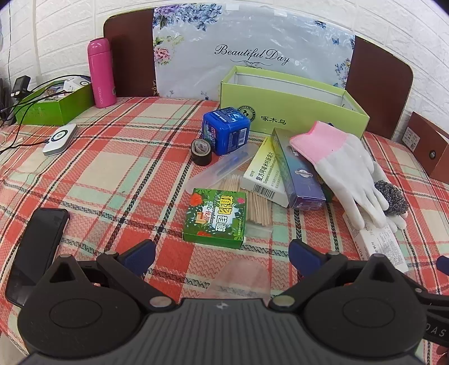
Q: which direction does the pink flask need to be dragged to reach the lime-green box @ (273, 99), right or left?
A: right
Q: Looking from the green floral box @ (215, 214) in the image, is the pink flask up or down?
A: up
Q: Is the measured width of the green floral box @ (215, 214) below 5 centimetres? Yes or no?
A: No.
Q: With the pink flask as the goal, is the required motion of the green floral box @ (215, 214) to the left or to the right in the image?
A: left
Q: does moving the green floral box @ (215, 214) to the pink flask mean bringing it closer to the camera or farther from the camera?
A: farther
Q: Is the green floral box @ (215, 214) positioned nearer to the camera than the lime-green box @ (273, 99), or farther away from it? Answer with closer or farther.
A: closer
Q: The lime-green box @ (273, 99) remains still. In the picture, must the green floral box @ (215, 214) travel down or up to get to it?
A: up
